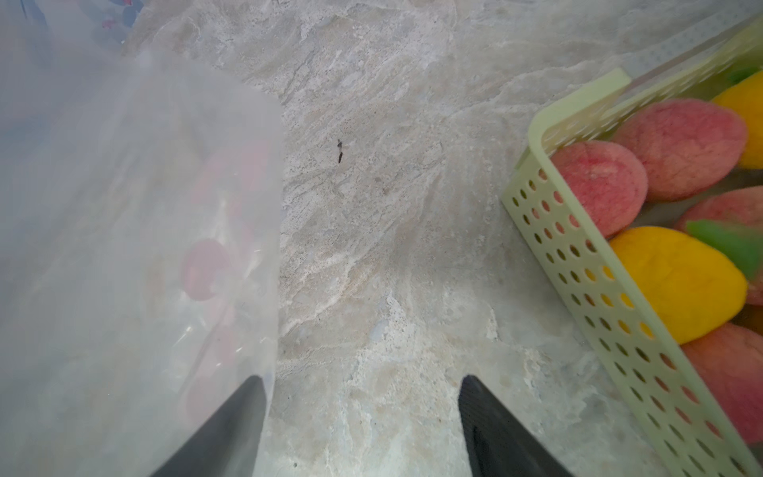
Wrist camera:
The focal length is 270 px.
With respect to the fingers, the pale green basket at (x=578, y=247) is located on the right.
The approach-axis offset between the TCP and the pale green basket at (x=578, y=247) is 7.7 centimeters.
